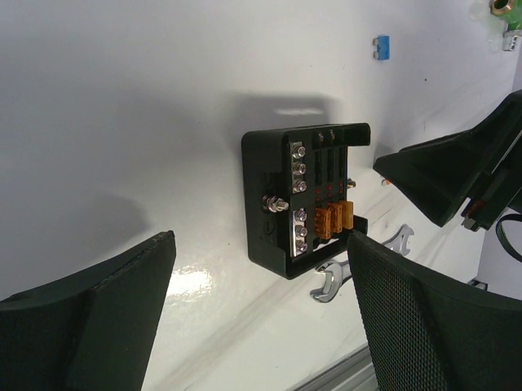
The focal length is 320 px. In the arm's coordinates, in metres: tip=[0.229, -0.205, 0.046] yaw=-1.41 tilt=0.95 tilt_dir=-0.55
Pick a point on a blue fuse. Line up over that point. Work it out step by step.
Blue fuse: pixel (381, 42)
Where the gripper would land: (201, 218)
Offset right in the image ≈ 0.174 m
Offset up in the image ≈ 0.119 m
Image right, in the arm's axes = (cos(yaw), sin(yaw)) = (cos(-1.41), sin(-1.41)) = (0.160, -0.987)
Image up, in the arm's axes = (-sin(yaw), cos(yaw)) = (0.987, 0.160)
Move = offset right · image right + offset up · image up = 0.174 · (0.160, -0.987) + 0.119 · (0.987, 0.160) = (0.145, -0.153) m
Target = tip + move = (0.229, -0.205) + (0.145, -0.153) = (0.374, -0.358) m
Length of the move = √(0.145² + (-0.153)²) = 0.211 m
Lined up to begin with (within 0.02 m)? 0.211 ≥ 0.02, so no
